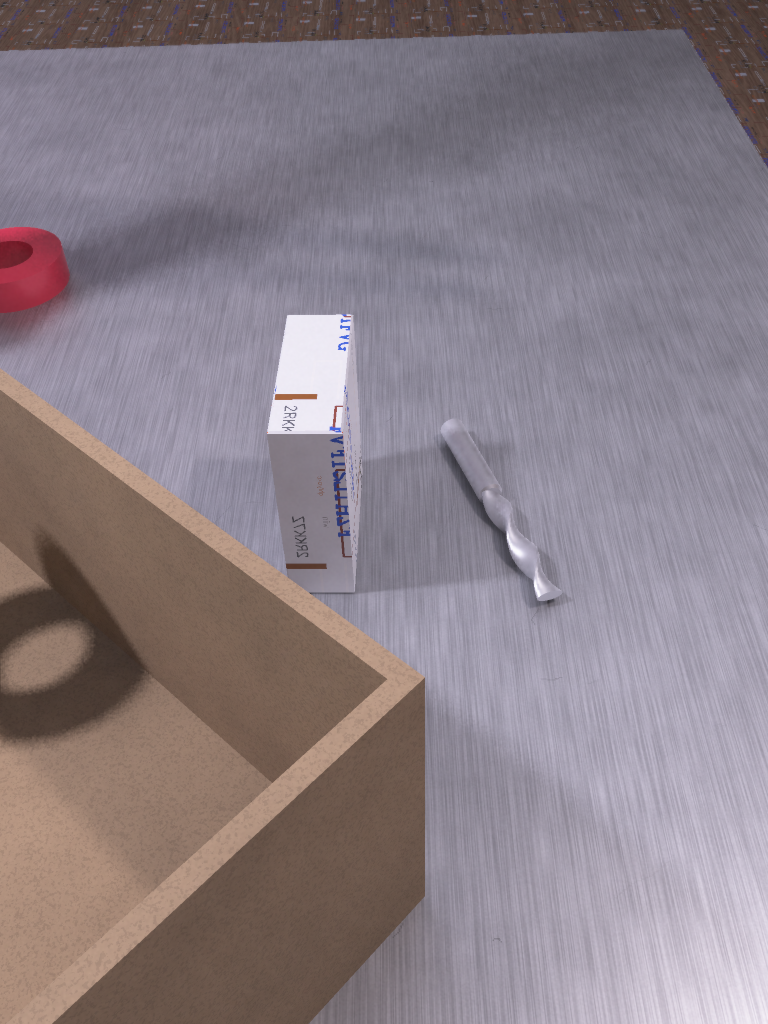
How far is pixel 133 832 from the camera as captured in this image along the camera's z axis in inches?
13.38

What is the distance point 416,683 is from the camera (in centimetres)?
23.9

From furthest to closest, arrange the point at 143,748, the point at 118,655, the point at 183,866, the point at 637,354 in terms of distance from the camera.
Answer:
the point at 637,354 → the point at 118,655 → the point at 143,748 → the point at 183,866

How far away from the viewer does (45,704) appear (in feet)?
1.241

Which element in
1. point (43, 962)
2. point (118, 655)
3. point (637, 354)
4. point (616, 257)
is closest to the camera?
point (43, 962)

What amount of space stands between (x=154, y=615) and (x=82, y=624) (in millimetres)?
78

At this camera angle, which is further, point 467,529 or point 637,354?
point 637,354

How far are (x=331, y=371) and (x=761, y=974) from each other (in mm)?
249

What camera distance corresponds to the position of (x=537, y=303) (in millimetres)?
568

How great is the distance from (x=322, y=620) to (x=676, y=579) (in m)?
0.215

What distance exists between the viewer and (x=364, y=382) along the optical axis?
520 millimetres

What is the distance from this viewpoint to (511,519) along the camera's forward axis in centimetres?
43.0

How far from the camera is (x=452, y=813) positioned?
345 millimetres

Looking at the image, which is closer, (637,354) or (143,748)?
(143,748)

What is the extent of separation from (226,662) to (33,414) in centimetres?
10.0

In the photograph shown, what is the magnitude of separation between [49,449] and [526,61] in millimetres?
651

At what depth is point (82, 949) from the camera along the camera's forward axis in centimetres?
31.2

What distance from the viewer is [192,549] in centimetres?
28.3

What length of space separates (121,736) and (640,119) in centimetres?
59.9

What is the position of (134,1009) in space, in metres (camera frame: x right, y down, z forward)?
(-0.052, 0.104, 0.208)

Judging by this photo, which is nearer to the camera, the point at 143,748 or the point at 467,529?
the point at 143,748

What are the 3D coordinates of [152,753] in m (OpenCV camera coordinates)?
(-0.084, 0.088, 0.362)

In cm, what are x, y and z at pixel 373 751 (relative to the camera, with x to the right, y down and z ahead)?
(-0.3, 5.7, 23.8)
